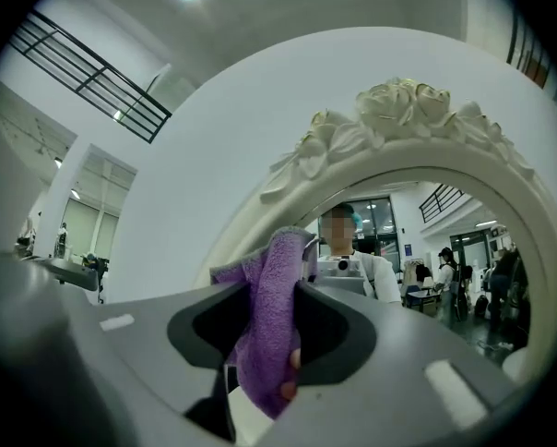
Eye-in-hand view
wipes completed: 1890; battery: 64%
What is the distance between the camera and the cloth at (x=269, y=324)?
9.1 cm
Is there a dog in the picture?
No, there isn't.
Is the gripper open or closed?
The gripper is closed on what it is holding.
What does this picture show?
A wide-angle view from a gripper holding a purple cloth in front of an ornate white-framed mirror, which reflects a person and a busy room.
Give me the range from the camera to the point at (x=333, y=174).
10.9 cm
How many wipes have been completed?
1890 wipes
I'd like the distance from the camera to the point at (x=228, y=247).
13.0 cm
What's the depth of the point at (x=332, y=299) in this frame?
7.6 cm
